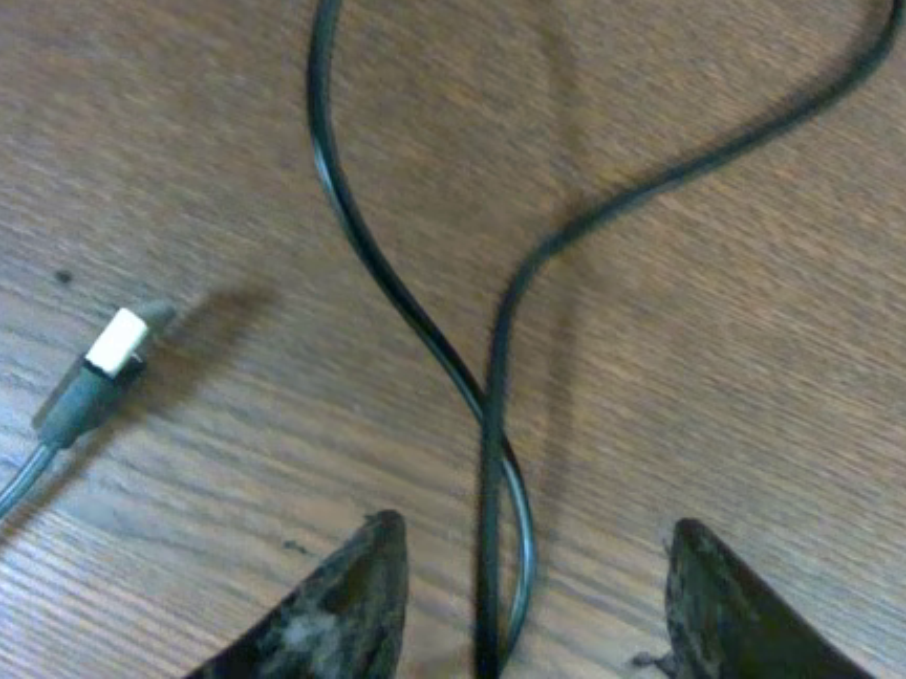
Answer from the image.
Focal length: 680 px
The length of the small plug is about 3.3 centimeters.
